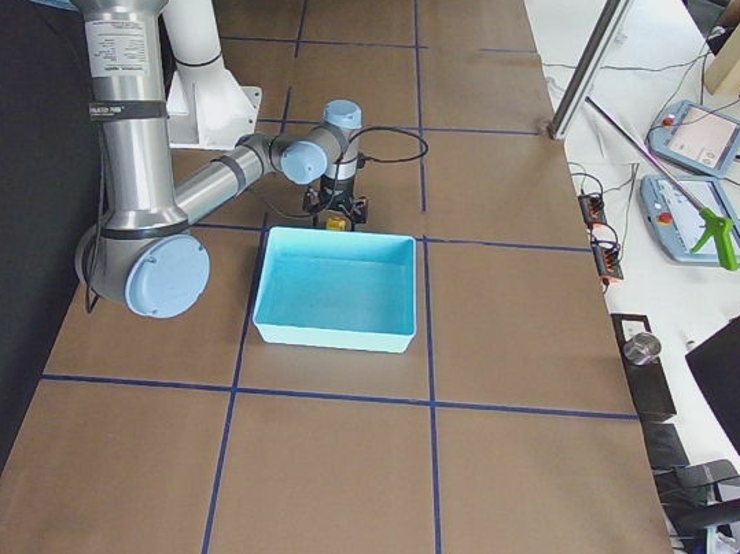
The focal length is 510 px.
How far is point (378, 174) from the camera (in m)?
1.356
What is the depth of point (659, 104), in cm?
168.2
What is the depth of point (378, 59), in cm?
165.2
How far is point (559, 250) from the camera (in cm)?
122.2
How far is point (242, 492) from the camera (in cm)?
91.5
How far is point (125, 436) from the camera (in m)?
0.971
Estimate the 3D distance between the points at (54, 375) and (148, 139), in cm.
65.9
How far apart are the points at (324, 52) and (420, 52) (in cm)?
31.9
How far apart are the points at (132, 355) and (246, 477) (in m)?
0.353
